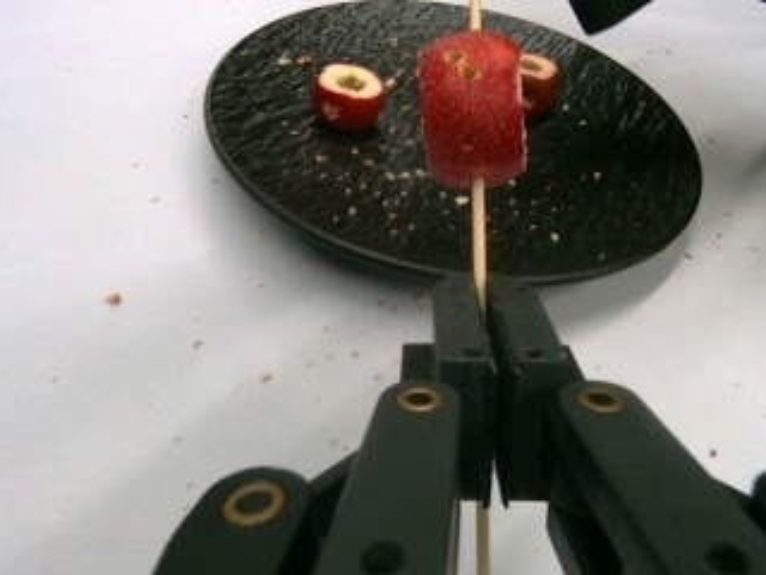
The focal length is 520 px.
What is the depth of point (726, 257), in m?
0.216
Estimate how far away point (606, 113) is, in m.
0.252
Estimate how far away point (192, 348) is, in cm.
15.4
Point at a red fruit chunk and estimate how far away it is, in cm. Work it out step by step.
Position in the image: (470, 75)
Edge pixels: (421, 114), (521, 106)
Size in the image = √((521 - 421)² + (114 - 106)²) = 100 px
True size ≈ 1.9 cm
Distance from the camera = focal length × true size / size in the image = 520 × 1.9 / 100 = 9.9 cm
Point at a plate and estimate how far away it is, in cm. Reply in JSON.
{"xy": [597, 209], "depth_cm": 20.3}
